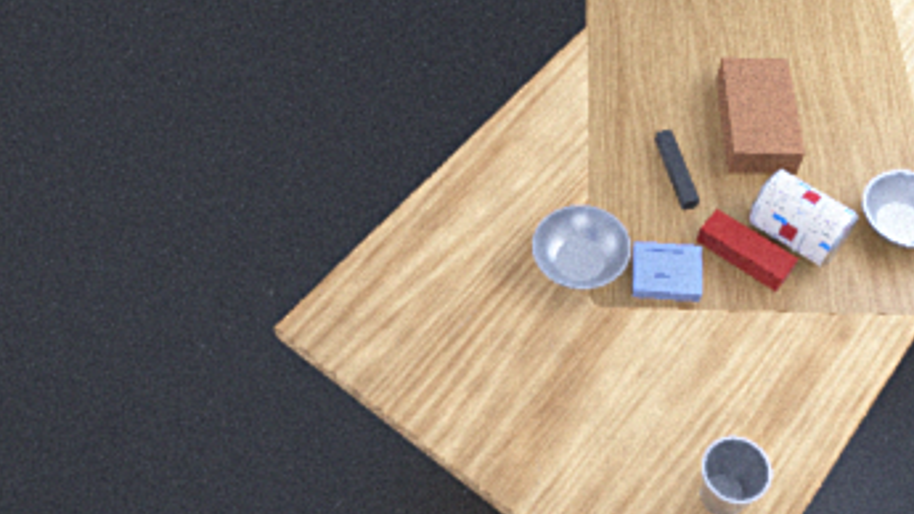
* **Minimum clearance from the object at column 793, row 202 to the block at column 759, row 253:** 0.01 m
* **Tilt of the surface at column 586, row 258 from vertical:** 89 deg
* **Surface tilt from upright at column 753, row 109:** 90 deg
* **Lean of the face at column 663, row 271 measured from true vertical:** 83 deg
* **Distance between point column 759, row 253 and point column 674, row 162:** 0.17 m
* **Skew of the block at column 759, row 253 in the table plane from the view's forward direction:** 44 deg
